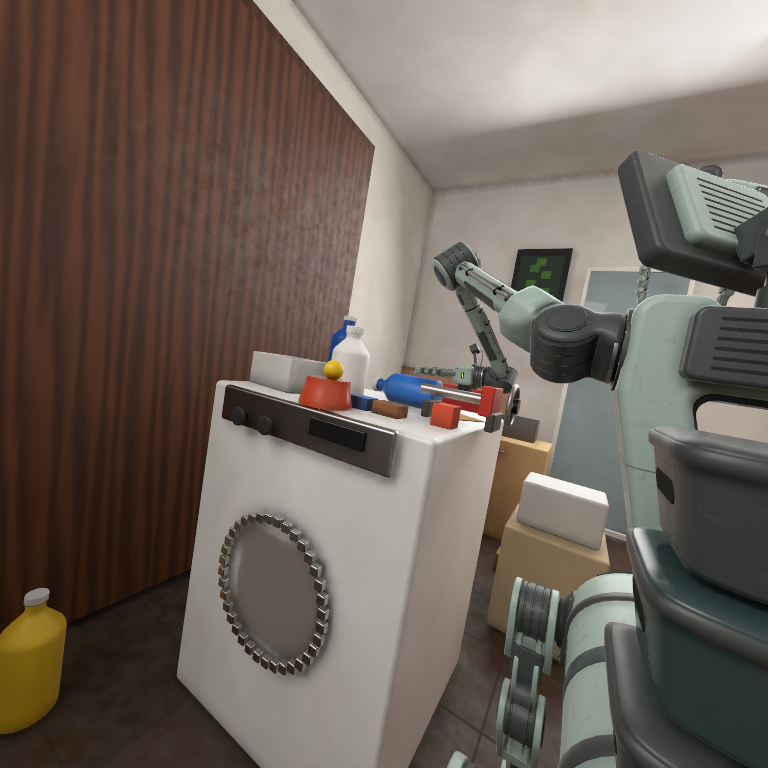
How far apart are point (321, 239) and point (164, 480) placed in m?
1.257

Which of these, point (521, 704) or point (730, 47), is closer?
point (521, 704)

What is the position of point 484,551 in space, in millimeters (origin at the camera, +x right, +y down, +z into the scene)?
(580, 966, 1987)

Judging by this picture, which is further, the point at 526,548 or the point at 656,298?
the point at 526,548

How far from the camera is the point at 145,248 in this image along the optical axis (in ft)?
3.509

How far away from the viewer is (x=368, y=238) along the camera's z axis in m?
2.506

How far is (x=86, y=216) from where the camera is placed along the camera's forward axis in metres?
0.938

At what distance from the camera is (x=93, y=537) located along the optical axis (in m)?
1.087

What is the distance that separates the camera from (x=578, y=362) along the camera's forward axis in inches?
19.34

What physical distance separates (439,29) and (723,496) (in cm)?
233.0

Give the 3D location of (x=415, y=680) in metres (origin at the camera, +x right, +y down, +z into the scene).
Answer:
(0.070, 0.657, 0.763)

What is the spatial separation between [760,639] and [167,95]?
1.582 m

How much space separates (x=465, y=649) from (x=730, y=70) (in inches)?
111.60

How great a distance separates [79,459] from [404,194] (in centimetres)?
273.8

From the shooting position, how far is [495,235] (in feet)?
9.570

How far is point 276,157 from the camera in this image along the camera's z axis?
140.8cm

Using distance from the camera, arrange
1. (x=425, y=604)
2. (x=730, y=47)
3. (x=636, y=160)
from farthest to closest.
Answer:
(x=730, y=47)
(x=425, y=604)
(x=636, y=160)

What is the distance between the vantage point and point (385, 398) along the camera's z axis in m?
1.163

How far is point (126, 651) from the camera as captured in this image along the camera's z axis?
3.384 ft

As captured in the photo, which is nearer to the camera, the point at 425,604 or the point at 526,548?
the point at 425,604

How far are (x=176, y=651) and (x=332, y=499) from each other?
0.859 m

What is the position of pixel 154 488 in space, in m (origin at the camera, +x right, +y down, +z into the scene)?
(-0.814, 0.371, 1.222)

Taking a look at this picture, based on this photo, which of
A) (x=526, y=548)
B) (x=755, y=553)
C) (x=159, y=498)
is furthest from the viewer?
(x=526, y=548)
